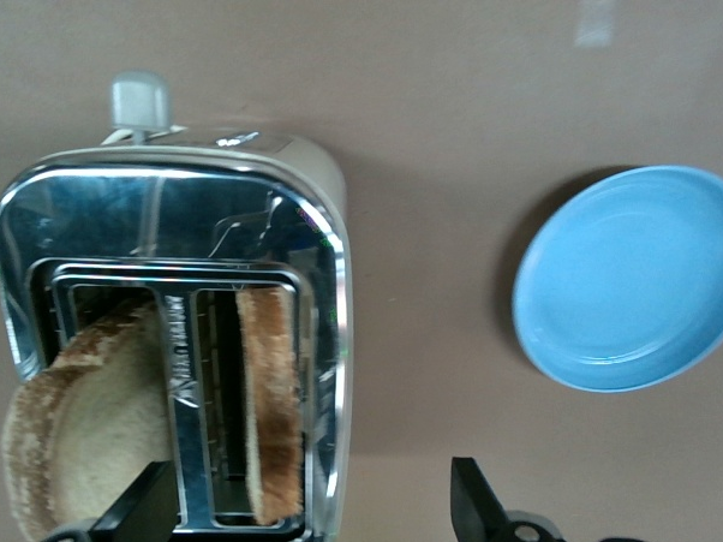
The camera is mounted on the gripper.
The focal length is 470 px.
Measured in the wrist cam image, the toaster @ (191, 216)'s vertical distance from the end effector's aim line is 9 cm up.
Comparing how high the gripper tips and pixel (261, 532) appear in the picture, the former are higher.
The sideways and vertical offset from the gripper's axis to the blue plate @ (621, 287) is 25 cm to the right and 5 cm up.
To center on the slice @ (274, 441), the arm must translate left.
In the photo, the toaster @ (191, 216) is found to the left of the gripper.
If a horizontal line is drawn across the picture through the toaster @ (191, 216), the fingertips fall below it.
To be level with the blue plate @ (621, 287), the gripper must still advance 24 cm.
